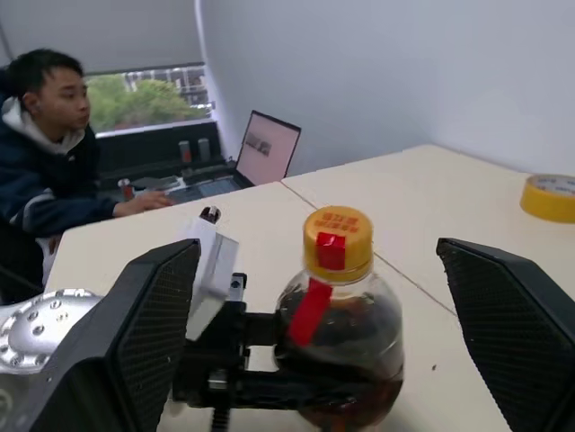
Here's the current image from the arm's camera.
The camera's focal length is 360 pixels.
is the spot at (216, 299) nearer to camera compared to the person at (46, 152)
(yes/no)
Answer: yes
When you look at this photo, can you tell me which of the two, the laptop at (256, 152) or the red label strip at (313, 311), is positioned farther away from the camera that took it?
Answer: the laptop
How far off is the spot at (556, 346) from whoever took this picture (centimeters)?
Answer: approx. 6.0 cm
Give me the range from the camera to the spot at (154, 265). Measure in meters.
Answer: approx. 0.076 m
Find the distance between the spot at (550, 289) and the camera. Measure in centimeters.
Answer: approx. 6.8 cm
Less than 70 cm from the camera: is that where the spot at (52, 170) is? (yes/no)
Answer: no
